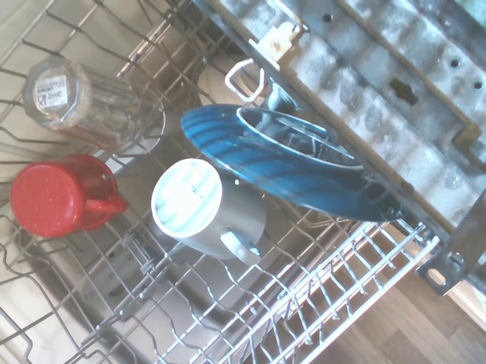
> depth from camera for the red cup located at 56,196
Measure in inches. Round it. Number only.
18
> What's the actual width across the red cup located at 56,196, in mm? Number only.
76
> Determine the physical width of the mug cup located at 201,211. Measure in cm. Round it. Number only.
7
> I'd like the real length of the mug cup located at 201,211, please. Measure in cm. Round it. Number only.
12
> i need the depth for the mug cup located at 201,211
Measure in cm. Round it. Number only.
41
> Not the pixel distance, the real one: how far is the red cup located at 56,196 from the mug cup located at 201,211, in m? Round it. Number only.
0.17
